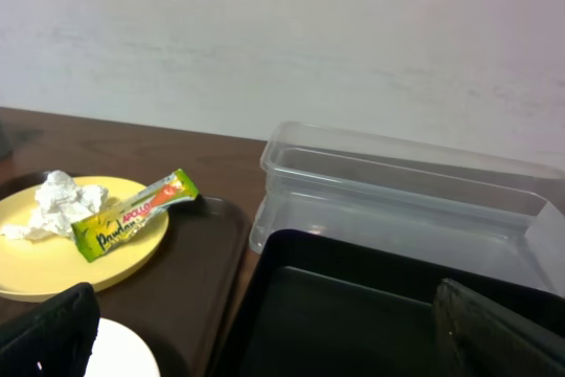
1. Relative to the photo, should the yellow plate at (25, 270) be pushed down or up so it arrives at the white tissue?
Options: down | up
up
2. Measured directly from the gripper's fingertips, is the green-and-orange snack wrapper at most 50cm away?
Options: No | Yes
Yes
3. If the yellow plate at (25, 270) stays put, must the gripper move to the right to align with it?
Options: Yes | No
No
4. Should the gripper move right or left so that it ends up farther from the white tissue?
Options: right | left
right
